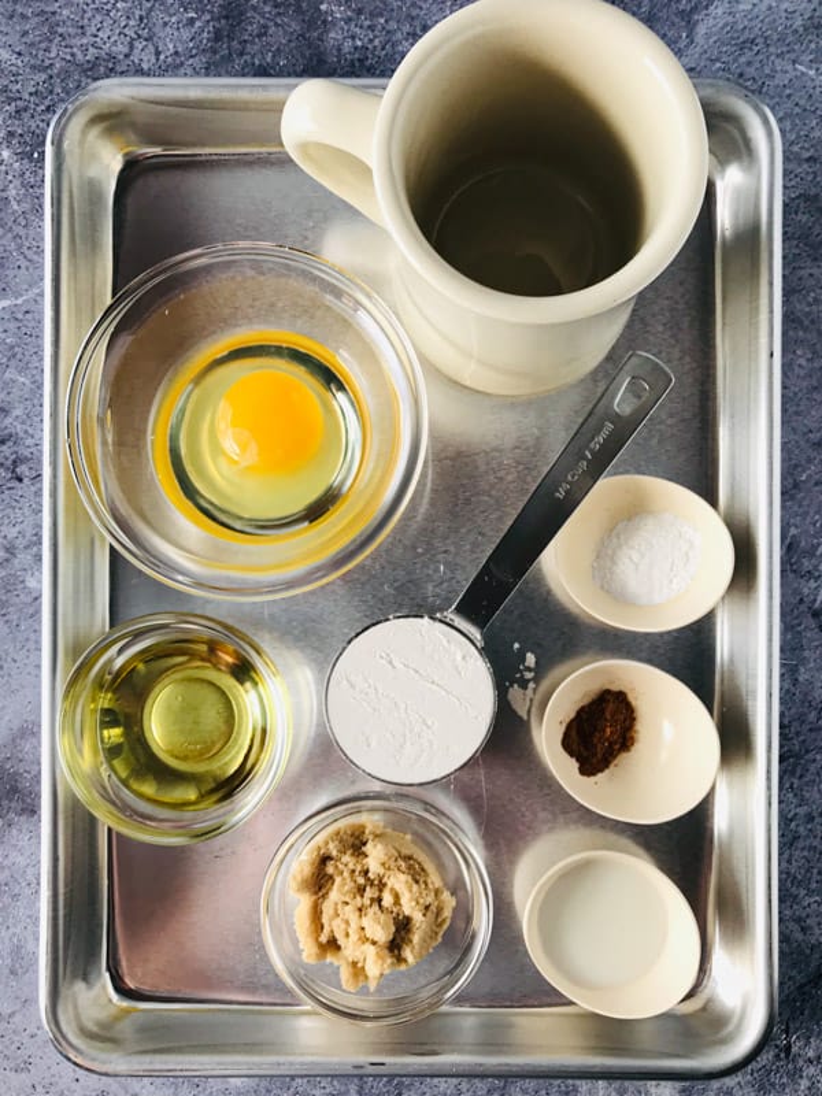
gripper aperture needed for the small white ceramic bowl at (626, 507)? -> 5.9 centimeters
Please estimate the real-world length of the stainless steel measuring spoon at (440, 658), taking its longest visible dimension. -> 16.1 centimeters
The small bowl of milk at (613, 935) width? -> 5.9 centimeters
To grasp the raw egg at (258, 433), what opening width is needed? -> 6.8 centimeters
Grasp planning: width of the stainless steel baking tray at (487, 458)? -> 24.0 centimeters
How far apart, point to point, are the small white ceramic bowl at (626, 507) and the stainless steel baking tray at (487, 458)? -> 4.9 centimeters
